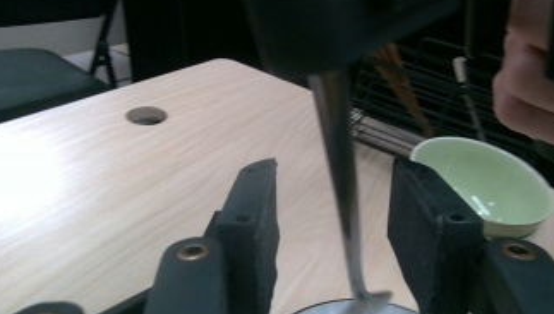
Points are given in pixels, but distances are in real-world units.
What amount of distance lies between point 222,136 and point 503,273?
426 millimetres

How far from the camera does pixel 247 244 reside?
0.073 meters

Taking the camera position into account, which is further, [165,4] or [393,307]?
[165,4]

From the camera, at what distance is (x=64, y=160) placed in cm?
39.0

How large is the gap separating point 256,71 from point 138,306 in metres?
0.623

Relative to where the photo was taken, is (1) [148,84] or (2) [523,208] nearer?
(2) [523,208]

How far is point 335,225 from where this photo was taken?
0.362 meters

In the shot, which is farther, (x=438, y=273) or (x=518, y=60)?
(x=518, y=60)

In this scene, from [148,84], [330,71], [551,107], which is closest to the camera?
[330,71]

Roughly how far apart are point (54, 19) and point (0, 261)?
2.577 ft

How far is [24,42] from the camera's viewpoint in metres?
1.443

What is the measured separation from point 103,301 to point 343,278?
0.184 meters

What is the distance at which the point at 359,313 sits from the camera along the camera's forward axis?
242 mm

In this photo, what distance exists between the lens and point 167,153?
0.424m

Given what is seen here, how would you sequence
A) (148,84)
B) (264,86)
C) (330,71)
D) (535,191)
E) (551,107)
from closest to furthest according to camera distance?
1. (330,71)
2. (551,107)
3. (535,191)
4. (148,84)
5. (264,86)

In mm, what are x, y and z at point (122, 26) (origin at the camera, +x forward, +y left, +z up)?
(1792, 719, 609)

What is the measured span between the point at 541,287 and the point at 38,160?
432 millimetres

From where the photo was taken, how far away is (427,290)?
0.076m

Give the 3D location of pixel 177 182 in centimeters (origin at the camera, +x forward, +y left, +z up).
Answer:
(38.5, 10.1, -2.6)

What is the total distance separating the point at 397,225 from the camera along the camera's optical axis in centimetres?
9.3

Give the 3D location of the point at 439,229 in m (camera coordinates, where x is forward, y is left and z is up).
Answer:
(0.070, -0.032, -0.014)

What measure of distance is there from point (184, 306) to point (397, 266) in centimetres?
30.9

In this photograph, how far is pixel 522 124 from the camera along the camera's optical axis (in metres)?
0.146
